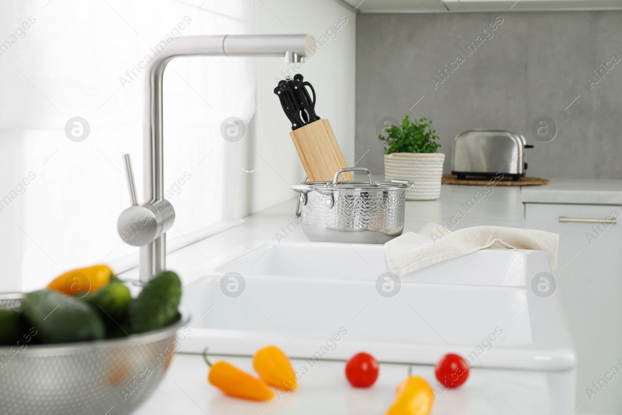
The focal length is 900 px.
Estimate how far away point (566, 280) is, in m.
2.81
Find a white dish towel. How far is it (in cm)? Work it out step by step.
Pixel: (462, 244)
Endpoints: (384, 251), (558, 237)
Size in pixels = √((558 − 384)² + (251 − 237)²) = 175 px
Real size ≈ 35.8 cm
Depth = focal length × real size ÷ size in pixels = 900 × 35.8 ÷ 175 = 184.1 cm
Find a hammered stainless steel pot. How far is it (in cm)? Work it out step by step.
Pixel: (353, 208)
Endpoints: (301, 209), (404, 208)
Size in pixels = √((404 − 301)² + (209 − 208)²) = 103 px
Real size ≈ 21.4 cm
Depth = focal length × real size ÷ size in pixels = 900 × 21.4 ÷ 103 = 187.0 cm
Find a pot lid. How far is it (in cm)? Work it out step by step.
Pixel: (359, 183)
Endpoints: (302, 182), (412, 183)
Size in pixels = √((412 − 302)² + (183 − 182)²) = 110 px
Real size ≈ 23.4 cm
Depth = focal length × real size ÷ size in pixels = 900 × 23.4 ÷ 110 = 191.5 cm
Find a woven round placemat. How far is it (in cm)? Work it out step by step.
Pixel: (499, 183)
Endpoints: (441, 180), (547, 183)
Size in pixels = √((547 − 441)² + (183 − 180)²) = 106 px
Real size ≈ 37.9 cm
Depth = focal length × real size ÷ size in pixels = 900 × 37.9 ÷ 106 = 321.8 cm
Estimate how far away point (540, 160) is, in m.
3.56
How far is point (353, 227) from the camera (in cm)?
188.8
